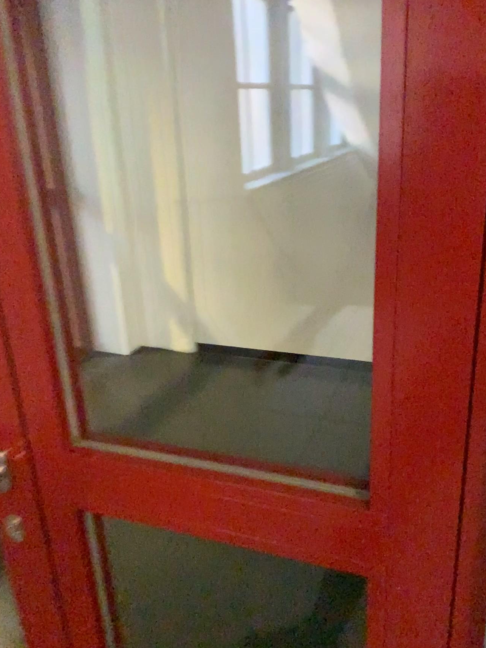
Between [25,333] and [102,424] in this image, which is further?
[102,424]

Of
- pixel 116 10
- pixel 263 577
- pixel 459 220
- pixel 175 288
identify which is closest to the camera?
pixel 459 220

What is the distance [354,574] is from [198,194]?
123 inches

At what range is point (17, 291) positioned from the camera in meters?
0.74

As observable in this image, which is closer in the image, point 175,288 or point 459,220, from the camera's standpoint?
point 459,220

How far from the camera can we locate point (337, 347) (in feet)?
11.3

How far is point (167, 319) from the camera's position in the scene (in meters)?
3.96

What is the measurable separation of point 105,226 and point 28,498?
3.06 m

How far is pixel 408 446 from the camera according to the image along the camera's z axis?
1.98 ft

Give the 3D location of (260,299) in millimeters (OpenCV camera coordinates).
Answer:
(110, -149, 3680)

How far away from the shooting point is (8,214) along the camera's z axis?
72 cm

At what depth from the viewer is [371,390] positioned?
64 centimetres

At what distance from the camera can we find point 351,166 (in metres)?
3.20

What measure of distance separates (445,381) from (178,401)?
2823 mm

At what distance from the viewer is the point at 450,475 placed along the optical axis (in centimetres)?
60

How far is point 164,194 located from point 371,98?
4.39 ft

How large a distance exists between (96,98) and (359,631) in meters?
3.02

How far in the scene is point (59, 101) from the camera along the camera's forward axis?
3.47m

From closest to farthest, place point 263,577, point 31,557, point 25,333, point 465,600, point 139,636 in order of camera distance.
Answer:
point 465,600, point 25,333, point 31,557, point 139,636, point 263,577

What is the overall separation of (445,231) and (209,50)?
10.2 ft

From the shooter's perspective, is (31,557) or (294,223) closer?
(31,557)

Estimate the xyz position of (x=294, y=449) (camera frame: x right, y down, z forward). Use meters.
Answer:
(0.24, 0.58, 2.75)

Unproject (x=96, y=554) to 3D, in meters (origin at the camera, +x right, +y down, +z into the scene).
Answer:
(-0.22, 0.34, 0.90)
